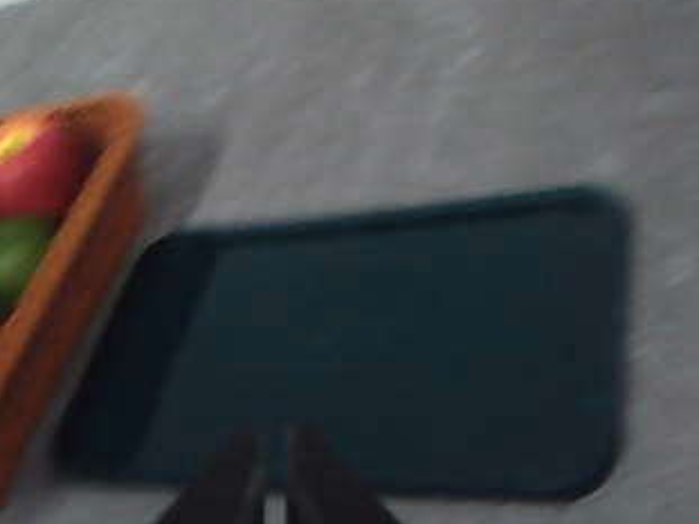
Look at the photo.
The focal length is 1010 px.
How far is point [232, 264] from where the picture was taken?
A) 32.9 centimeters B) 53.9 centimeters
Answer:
B
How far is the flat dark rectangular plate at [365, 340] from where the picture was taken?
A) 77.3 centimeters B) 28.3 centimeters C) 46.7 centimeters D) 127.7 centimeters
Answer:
C
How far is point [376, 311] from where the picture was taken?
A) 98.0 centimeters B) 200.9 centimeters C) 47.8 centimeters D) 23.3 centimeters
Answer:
C
